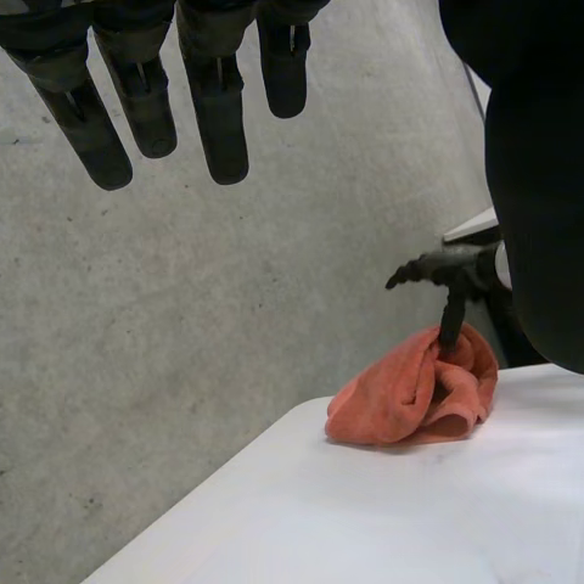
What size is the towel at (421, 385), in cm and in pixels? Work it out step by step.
Physical span: about 23.5 cm
Endpoints: (339, 393), (496, 379)
Span in pixels = sqrt((496 - 339)^2 + (393 - 379)^2) = 158 px
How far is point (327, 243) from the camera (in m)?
1.168
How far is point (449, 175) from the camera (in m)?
1.934
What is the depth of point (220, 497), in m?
0.668
